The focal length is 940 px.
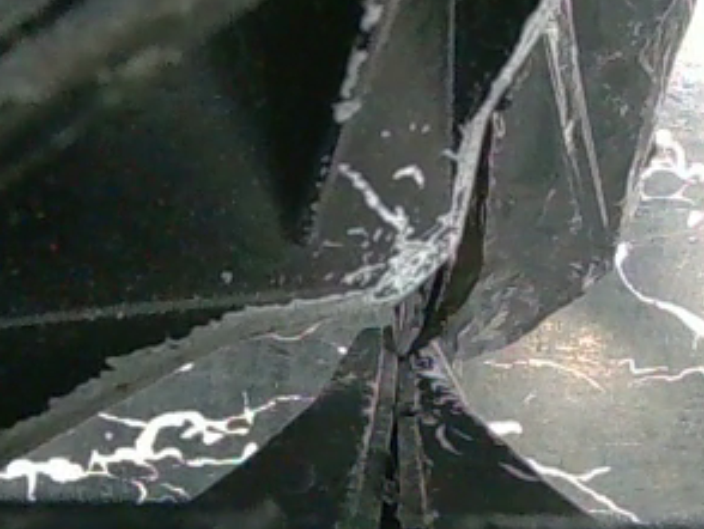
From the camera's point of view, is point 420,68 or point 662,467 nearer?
point 420,68

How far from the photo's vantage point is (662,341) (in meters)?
0.291

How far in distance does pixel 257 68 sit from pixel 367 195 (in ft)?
0.083

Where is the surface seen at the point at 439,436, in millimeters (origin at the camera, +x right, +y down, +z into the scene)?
(9, 18, 100)

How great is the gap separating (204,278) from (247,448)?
0.260 metres

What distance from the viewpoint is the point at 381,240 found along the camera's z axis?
94 mm

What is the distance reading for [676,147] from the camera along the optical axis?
0.277 m

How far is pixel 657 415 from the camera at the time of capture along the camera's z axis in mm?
297

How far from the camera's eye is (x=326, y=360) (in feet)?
1.029

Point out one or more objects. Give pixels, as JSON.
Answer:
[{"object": "bag", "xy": [573, 130]}]

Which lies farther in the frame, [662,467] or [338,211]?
[662,467]

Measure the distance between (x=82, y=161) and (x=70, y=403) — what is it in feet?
0.053

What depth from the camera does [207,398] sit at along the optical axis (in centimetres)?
32.4

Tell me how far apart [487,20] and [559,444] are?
246mm

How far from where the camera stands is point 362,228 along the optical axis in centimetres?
9.0

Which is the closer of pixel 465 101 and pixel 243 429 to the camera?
pixel 465 101

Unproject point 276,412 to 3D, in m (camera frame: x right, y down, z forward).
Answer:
(-0.025, 0.050, 0.321)

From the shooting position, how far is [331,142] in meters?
0.071
